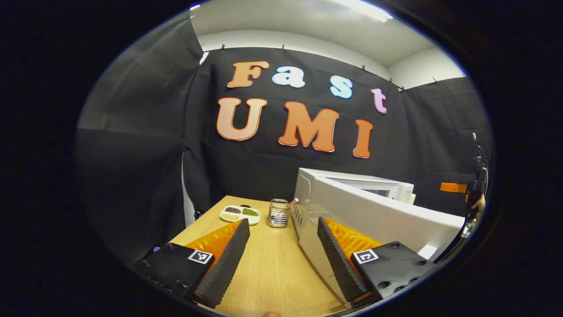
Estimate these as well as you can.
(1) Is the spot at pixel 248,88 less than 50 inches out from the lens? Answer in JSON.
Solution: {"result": true}
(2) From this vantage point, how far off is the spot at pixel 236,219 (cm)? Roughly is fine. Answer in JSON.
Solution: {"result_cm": 47}
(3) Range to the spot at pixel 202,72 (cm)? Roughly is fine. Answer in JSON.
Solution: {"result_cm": 80}
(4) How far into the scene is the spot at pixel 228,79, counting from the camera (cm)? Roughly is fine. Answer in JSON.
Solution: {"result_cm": 81}
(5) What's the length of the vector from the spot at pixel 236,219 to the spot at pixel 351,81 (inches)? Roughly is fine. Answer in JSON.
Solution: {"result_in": 52}
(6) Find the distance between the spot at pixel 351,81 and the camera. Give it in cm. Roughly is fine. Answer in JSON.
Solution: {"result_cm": 90}
